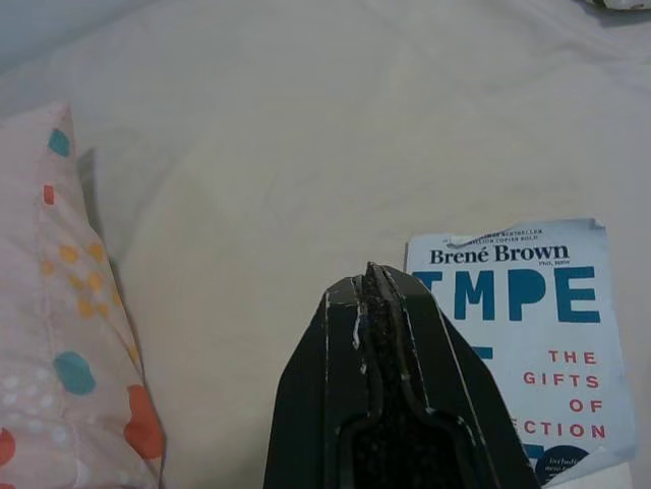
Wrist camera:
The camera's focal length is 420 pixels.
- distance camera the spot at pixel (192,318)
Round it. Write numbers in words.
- fourteen inches
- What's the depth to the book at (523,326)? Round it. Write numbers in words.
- eleven inches
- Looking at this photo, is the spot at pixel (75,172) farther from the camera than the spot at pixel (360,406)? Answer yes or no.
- yes
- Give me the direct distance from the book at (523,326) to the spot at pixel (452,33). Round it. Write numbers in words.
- fourteen inches
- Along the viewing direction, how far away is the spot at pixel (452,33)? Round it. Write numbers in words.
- eighteen inches
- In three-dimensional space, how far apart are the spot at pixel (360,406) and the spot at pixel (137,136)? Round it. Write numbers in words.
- twenty inches
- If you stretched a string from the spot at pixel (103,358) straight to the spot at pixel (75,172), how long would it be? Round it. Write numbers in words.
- eight inches
